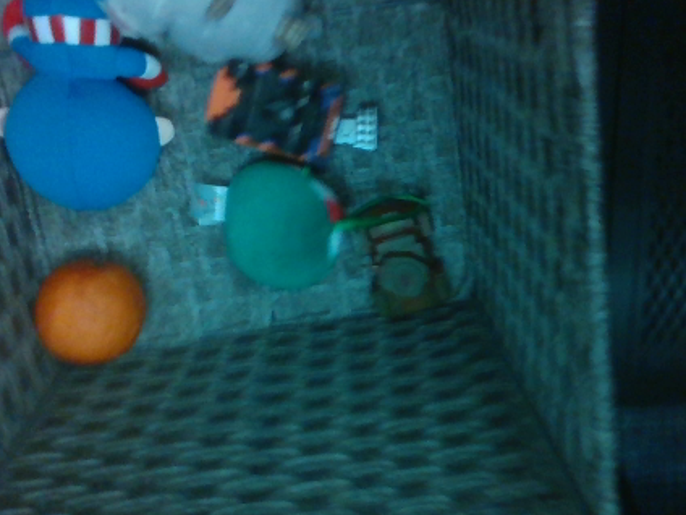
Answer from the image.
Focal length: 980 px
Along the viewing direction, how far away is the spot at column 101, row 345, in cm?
41.0 cm

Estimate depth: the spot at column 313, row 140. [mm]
387 mm

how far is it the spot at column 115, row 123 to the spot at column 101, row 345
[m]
0.094 m

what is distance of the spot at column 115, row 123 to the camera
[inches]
14.8 in

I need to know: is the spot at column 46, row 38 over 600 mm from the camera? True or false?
false

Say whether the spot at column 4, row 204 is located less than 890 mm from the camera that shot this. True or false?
true

